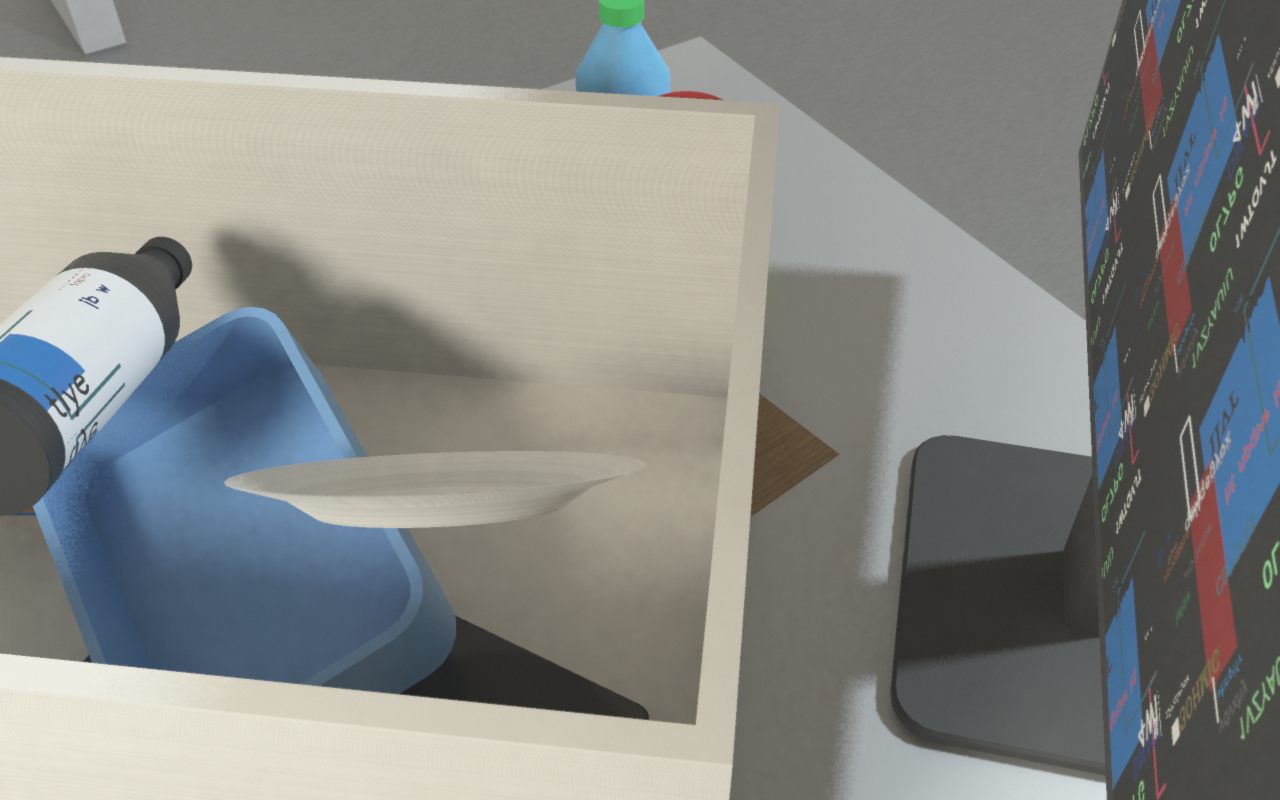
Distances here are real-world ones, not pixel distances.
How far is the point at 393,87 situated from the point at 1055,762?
0.507 m

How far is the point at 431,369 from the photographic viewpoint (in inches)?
33.30

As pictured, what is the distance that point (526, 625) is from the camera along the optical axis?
2.309ft

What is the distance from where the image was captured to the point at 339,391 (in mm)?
837

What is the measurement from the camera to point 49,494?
2.206 feet

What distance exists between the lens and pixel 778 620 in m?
0.709

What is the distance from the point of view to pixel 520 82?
8.087ft

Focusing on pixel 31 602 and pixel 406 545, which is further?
pixel 31 602

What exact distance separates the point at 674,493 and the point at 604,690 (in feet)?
0.494

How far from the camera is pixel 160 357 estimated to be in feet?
2.178

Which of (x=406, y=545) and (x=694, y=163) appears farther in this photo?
(x=694, y=163)

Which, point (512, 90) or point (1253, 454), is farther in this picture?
point (512, 90)

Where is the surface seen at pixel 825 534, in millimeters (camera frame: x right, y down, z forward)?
(112, 81, 753)

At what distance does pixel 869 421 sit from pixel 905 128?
5.410 ft

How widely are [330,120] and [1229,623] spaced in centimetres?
53.5

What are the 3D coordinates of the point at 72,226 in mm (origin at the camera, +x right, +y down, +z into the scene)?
(-360, -110, 793)

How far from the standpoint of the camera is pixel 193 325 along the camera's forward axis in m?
0.843
